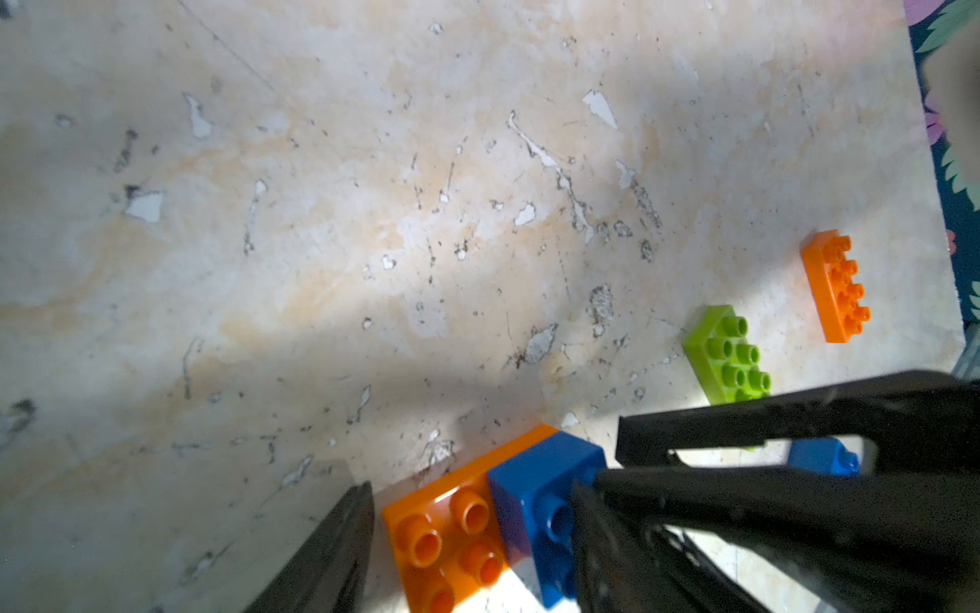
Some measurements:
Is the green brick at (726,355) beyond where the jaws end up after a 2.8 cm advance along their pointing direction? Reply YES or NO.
YES.
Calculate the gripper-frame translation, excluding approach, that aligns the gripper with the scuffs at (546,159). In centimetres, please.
2.7 right / 7.7 up
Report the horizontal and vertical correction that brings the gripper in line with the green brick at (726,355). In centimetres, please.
11.2 right / 0.3 up
